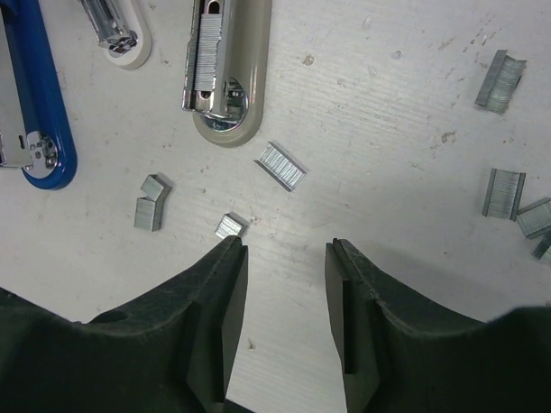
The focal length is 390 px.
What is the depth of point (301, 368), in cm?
21.2
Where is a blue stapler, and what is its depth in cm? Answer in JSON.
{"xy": [23, 124], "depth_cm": 22.0}
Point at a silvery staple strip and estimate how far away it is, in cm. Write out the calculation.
Position in the image: (507, 68)
Edge pixels: (488, 110), (512, 57)
Size in the image = √((512 − 488)² + (110 − 57)²) = 58 px
Real size ≈ 2.5 cm
Depth = focal length × real size / size in the image = 390 × 2.5 / 58 = 16.8 cm
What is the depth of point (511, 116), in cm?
17.6
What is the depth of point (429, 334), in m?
0.04
